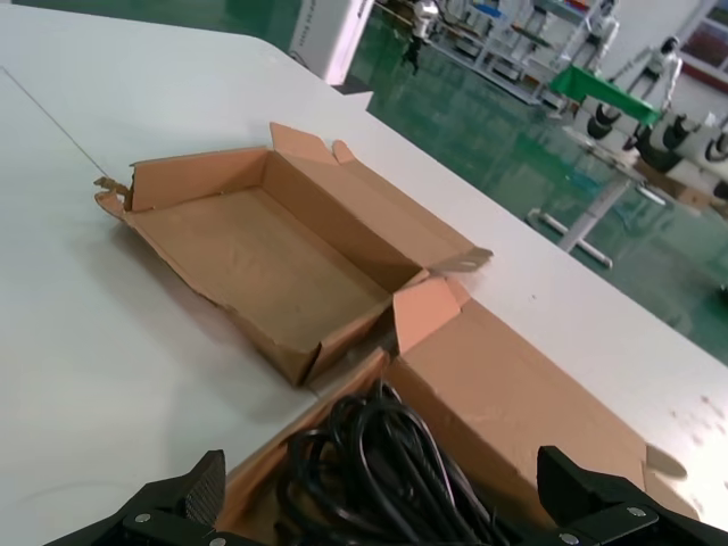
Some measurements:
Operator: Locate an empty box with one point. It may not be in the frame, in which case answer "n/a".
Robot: (263, 251)
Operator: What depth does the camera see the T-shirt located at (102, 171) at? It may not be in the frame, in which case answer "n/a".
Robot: n/a
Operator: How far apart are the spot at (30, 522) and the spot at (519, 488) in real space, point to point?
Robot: 29 cm
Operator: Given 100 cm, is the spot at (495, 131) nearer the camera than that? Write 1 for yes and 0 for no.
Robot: 0
